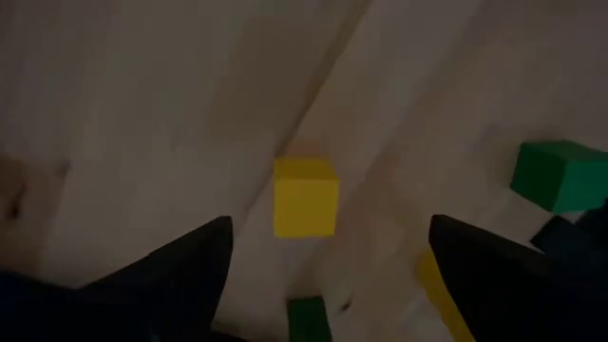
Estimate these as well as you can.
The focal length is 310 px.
### If this photo were flipped upside down, would the yellow block at (429, 274) appear above the yellow cube at (307, 181)?
Yes

### Rotate the picture 90 degrees clockwise: which edge, bottom or top, is the yellow block at (429, 274) now closer to?
Bottom

### If the camera were pointing due north, would the yellow cube at (307, 181) be east or west of the green block at (560, 176)?
West

### Reading this photo left to right like a line of text, which comes first, the green block at (560, 176) or the yellow cube at (307, 181)?
The yellow cube

### After turning the picture upside down, would the yellow cube at (307, 181) end up nearer the bottom edge than the yellow block at (429, 274)?
Yes

### Say the yellow block at (429, 274) is blown rightward. Does it drift toward the middle or the edge of the image?
The edge

